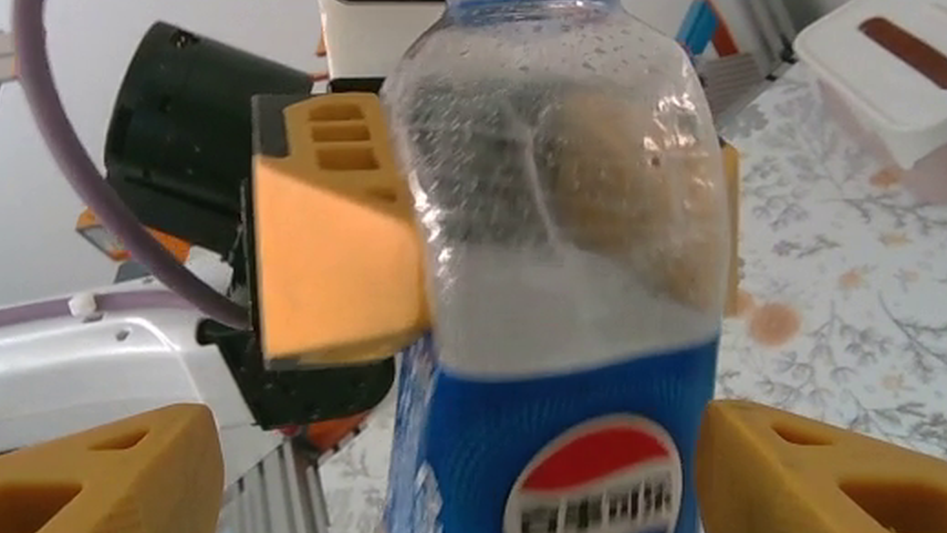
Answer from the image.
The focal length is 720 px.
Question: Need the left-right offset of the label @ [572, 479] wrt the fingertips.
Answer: 0.015 meters right.

